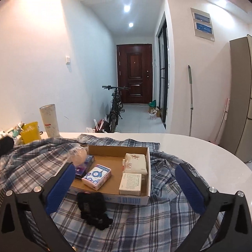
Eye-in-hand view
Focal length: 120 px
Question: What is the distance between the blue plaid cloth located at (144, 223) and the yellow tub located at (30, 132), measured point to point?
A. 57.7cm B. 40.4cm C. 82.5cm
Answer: A

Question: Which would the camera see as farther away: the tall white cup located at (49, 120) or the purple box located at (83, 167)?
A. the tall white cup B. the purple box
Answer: A

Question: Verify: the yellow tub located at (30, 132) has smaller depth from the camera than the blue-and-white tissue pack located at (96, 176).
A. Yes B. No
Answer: B

